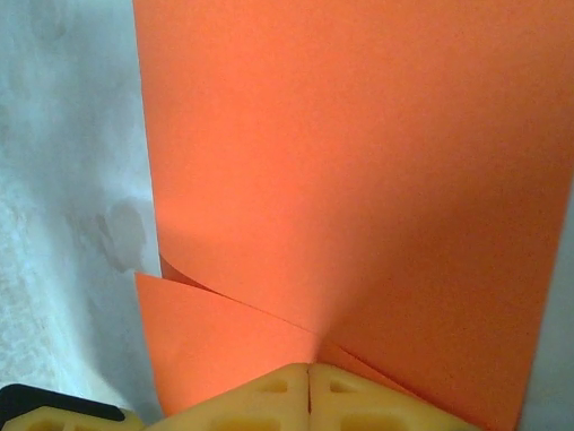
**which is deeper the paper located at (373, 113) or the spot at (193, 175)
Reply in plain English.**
Farther: the spot at (193, 175)

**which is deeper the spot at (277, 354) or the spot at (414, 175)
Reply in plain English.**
Farther: the spot at (277, 354)

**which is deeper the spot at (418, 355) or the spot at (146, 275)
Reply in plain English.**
Farther: the spot at (146, 275)

